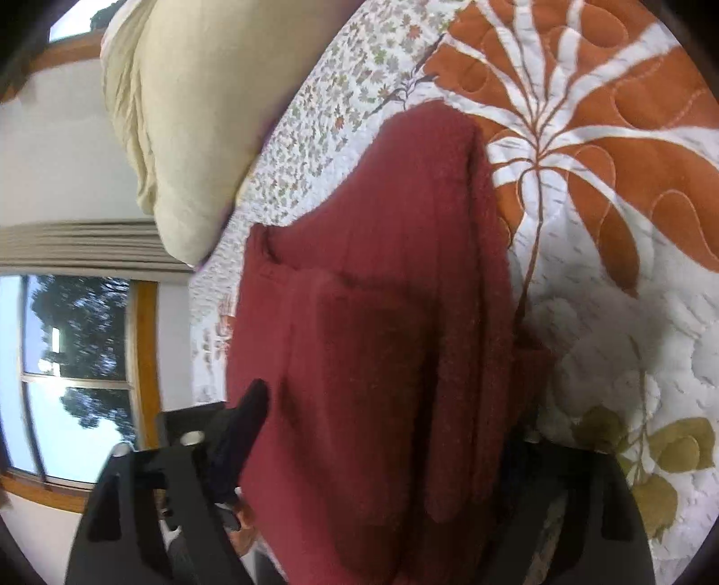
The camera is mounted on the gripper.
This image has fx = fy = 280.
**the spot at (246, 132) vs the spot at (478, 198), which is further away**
the spot at (246, 132)

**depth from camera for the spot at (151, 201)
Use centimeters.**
roughly 61.5 centimeters

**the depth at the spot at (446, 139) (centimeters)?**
roughly 8.9 centimeters

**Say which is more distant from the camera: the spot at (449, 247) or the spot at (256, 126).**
the spot at (256, 126)

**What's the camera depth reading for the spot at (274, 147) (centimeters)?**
roughly 32.4 centimeters

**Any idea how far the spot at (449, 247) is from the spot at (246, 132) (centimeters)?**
roughly 40.7 centimeters

